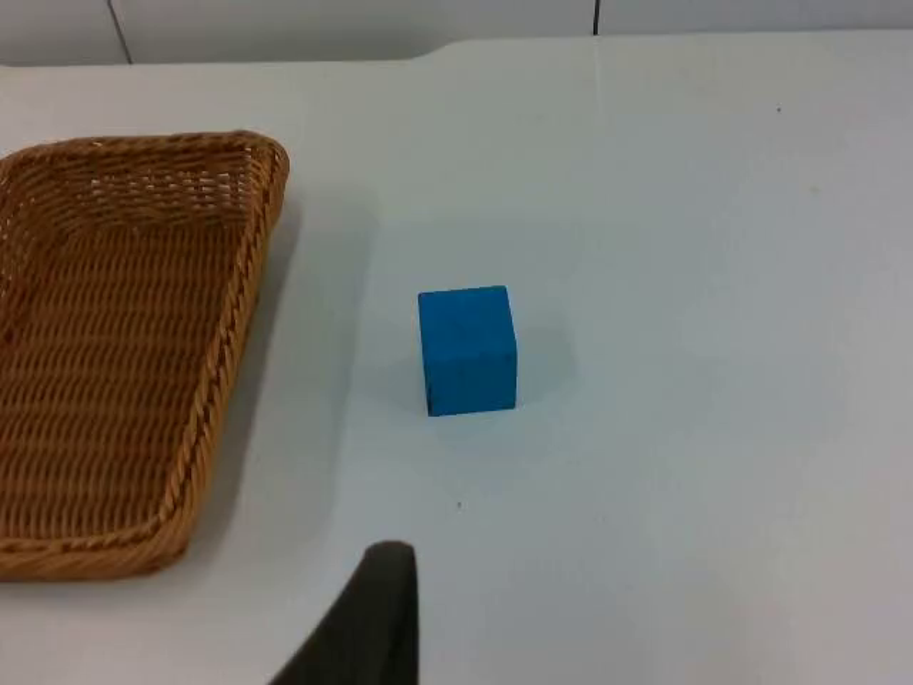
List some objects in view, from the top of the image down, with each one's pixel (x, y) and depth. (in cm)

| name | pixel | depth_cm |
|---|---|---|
| brown wicker basket | [131, 267] | 54.7 |
| blue cube | [468, 340] | 45.1 |

